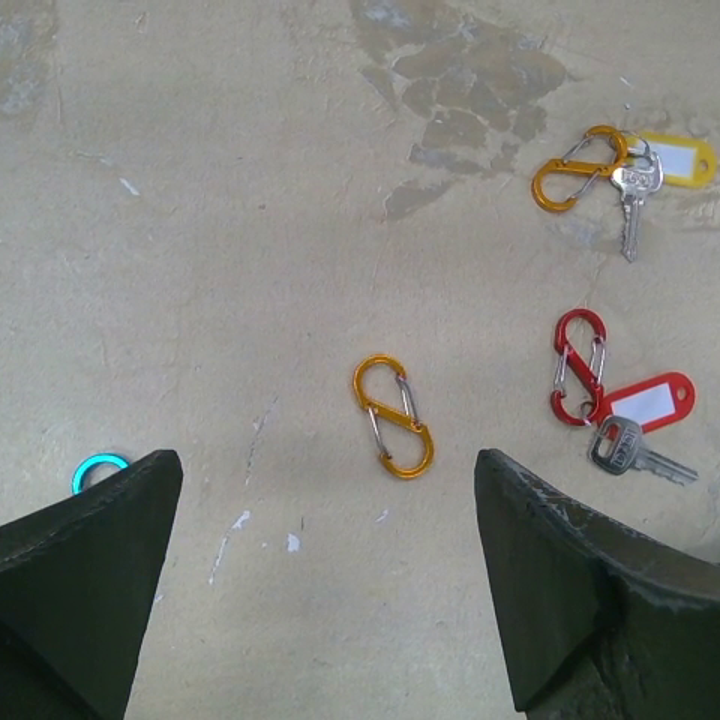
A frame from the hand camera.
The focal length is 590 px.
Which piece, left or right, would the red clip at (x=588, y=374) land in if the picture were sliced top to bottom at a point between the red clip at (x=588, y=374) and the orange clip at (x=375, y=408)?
Right
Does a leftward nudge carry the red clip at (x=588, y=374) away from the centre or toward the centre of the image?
Toward the centre
